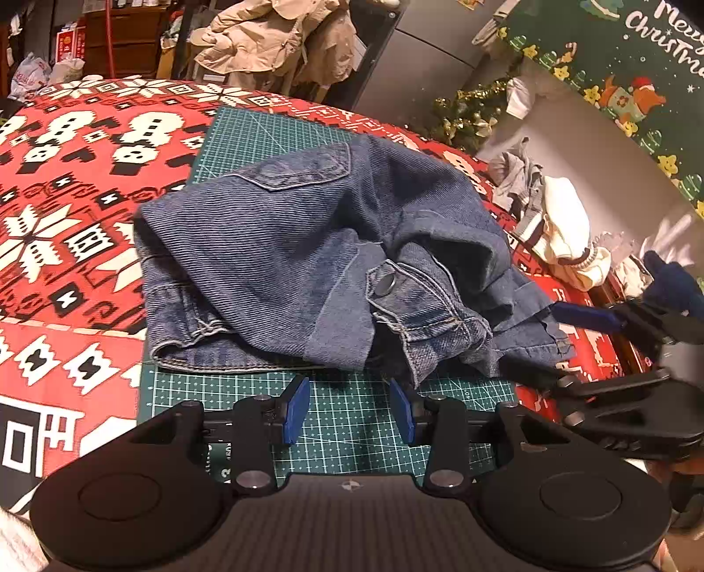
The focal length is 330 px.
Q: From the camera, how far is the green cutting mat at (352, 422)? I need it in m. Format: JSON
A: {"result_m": 0.20}
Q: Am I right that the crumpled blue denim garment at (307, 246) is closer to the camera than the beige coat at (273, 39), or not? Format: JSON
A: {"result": true}
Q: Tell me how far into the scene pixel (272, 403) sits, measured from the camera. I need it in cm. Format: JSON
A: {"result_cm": 10}
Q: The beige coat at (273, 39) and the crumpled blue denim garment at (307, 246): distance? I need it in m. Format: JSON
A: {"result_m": 0.98}
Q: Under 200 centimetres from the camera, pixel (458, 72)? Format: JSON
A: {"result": true}
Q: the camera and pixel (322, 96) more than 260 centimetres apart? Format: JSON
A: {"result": false}
